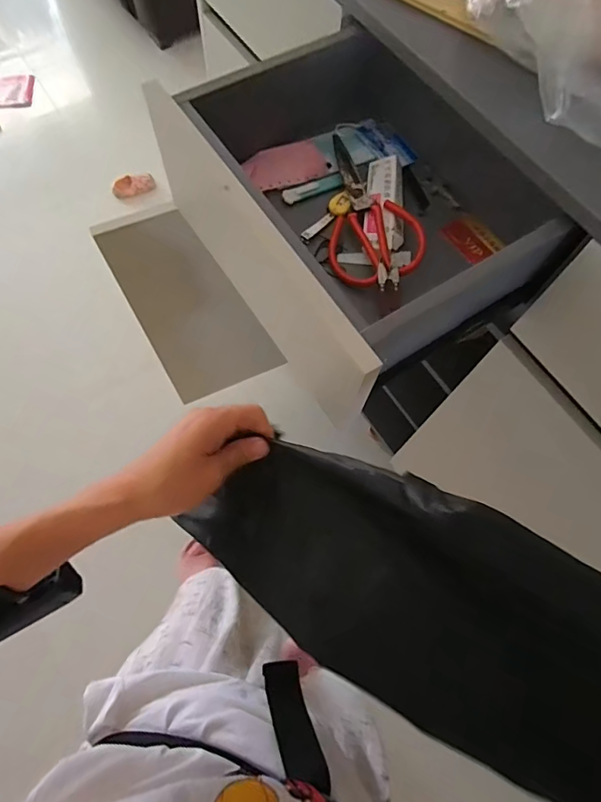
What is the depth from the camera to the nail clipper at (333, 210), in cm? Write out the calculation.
Edges: (300, 236), (349, 198)
True size parallel to the image plane ≈ 7.7 cm
Size in pixels = √((349 - 300)² + (236 - 198)²) = 62 px
Focal length ≈ 450 px
Depth = focal length · true size / size in pixels = 450 · 7.7 / 62 = 55.9 cm
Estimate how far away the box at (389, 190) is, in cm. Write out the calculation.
Edges: (389, 156), (391, 251)
True size parallel to the image plane ≈ 11.6 cm
Size in pixels = √((391 - 389)² + (251 - 156)²) = 95 px
Depth = focal length · true size / size in pixels = 450 · 11.6 / 95 = 54.9 cm
